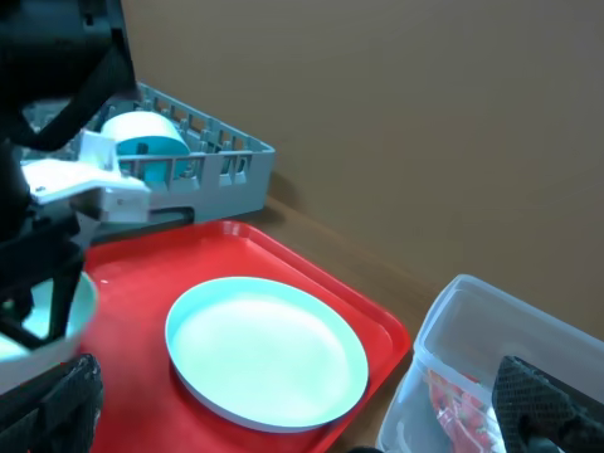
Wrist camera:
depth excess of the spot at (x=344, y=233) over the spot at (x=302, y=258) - 6.0 inches
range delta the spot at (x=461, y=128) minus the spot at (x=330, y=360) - 6.8 inches
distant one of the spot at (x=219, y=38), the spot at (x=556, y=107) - the spot at (x=219, y=38)
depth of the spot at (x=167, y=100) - 30.3 inches
